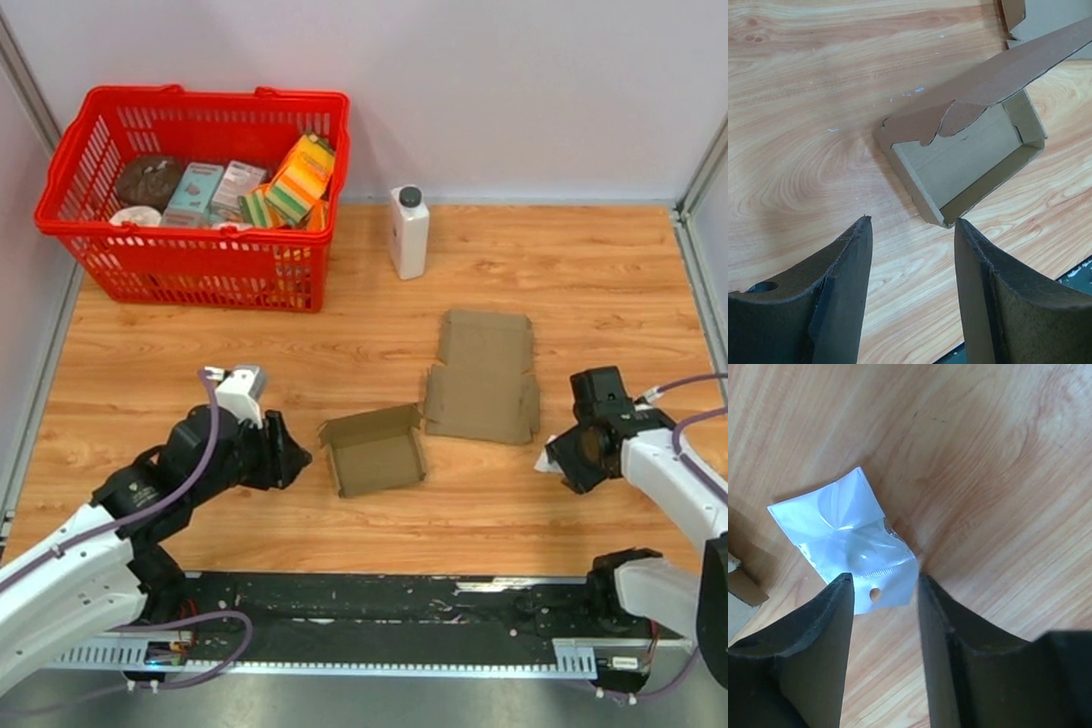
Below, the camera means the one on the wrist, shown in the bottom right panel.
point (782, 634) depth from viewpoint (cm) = 7.8
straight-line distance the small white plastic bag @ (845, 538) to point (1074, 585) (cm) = 9.8
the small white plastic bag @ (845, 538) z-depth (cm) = 13.9
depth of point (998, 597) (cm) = 15.0
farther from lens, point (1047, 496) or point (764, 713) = point (1047, 496)
